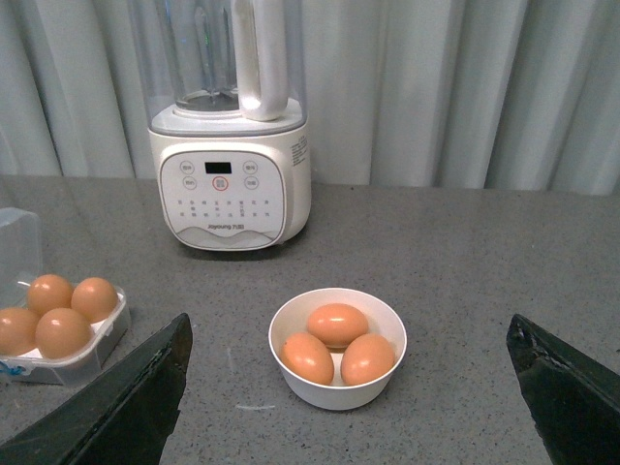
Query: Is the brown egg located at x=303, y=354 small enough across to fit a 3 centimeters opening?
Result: no
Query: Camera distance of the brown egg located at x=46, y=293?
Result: 37.4 centimeters
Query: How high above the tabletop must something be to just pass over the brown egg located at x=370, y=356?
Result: 4.3 centimeters
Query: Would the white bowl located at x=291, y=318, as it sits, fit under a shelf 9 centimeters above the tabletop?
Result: yes
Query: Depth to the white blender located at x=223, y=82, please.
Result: 52.2 centimeters
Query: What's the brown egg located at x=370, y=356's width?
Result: 4.7 centimeters
